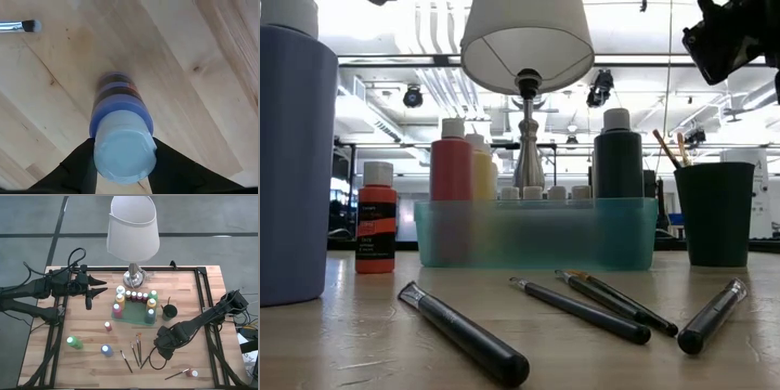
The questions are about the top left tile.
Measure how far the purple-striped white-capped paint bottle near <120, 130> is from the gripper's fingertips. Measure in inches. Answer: 1.1 in.
